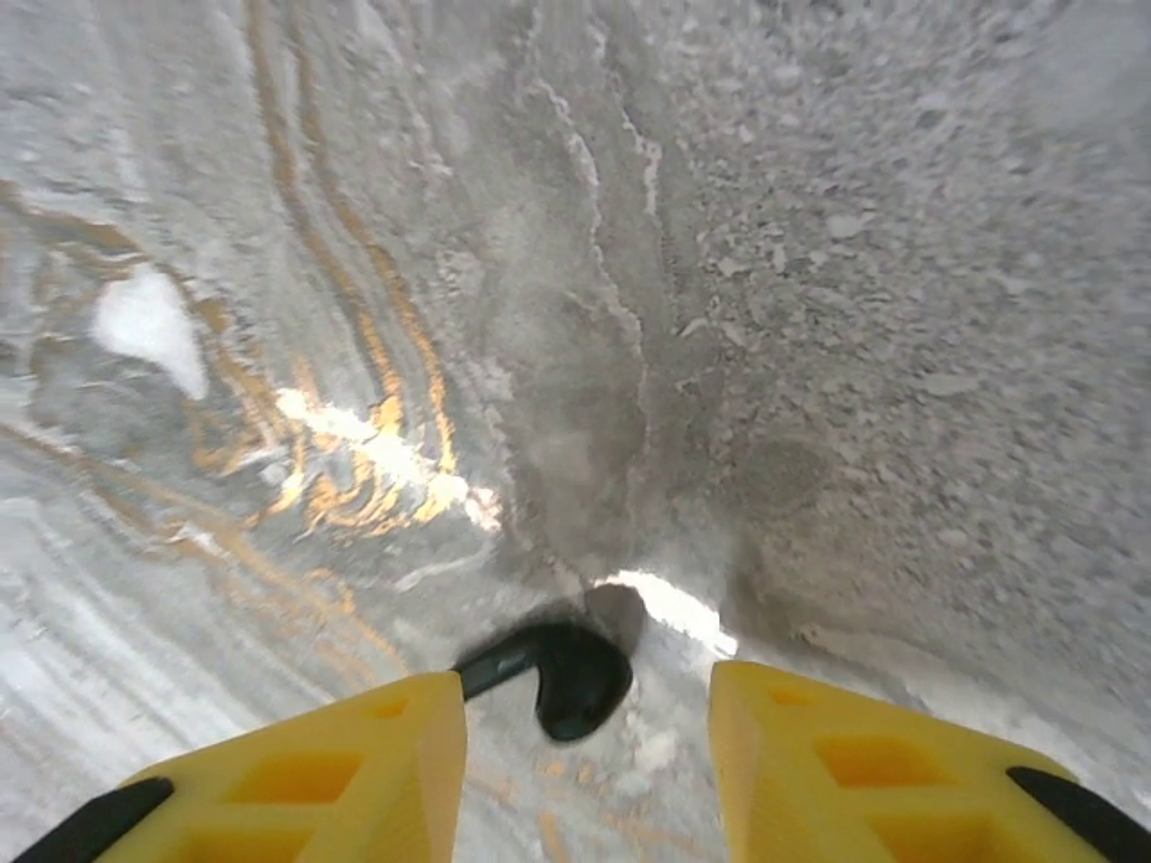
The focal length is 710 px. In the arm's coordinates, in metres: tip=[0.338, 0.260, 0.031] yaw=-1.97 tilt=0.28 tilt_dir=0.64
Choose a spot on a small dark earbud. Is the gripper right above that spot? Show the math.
Small dark earbud: pixel (585, 673)
Where the gripper would land: (607, 638)
Error right in the image ≈ -0.003 m
Error up in the image ≈ -0.006 m
Image right, in the arm's axes = (cos(yaw), sin(yaw)) = (cos(-1.97), sin(-1.97)) = (-0.389, -0.921)
Image up, in the arm's axes = (-sin(yaw), cos(yaw)) = (0.921, -0.389)
Move = error right × image right + error up × image up = -0.003 × (-0.389, -0.921) + (-0.006) × (0.921, -0.389) = (-0.004, 0.005) m
New position = tip + move = (0.338, 0.260) + (-0.004, 0.005) = (0.334, 0.265) m
Distance to move = √((-0.004)² + 0.005²) = 0.006 m
Lined up (within 0.02 m)? 0.006 < 0.02, so yes
